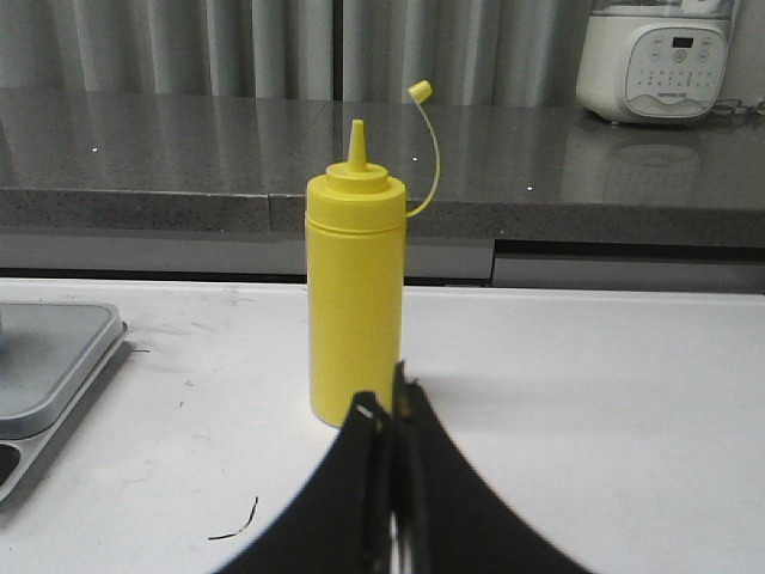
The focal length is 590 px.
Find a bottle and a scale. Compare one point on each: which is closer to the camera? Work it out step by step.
Bottle: at (356, 203), depth ~ 32.8 cm
Scale: at (56, 347), depth ~ 41.7 cm
Depths: 32.8 < 41.7
Closer to the camera: bottle
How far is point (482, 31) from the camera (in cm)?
107.5
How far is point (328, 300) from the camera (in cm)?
35.6
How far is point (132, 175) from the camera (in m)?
0.609
